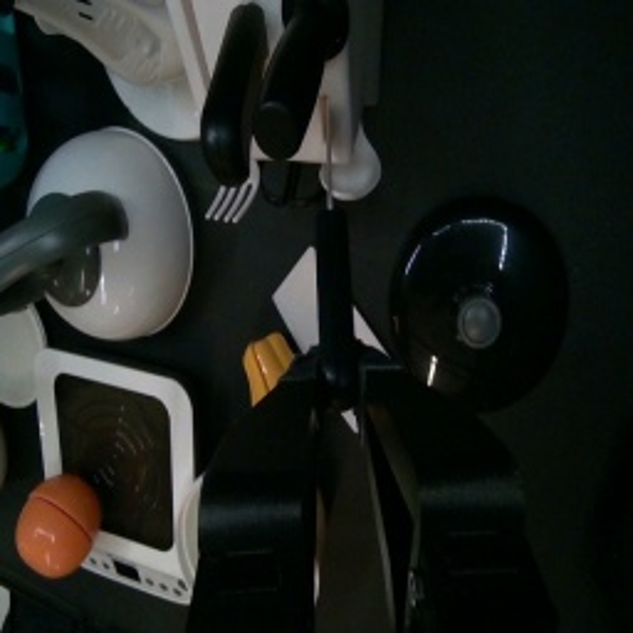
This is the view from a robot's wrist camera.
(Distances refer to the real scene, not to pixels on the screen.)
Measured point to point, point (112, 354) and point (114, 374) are 4.7 cm apart.
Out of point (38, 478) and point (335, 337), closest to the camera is point (335, 337).
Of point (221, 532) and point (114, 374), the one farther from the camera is point (114, 374).
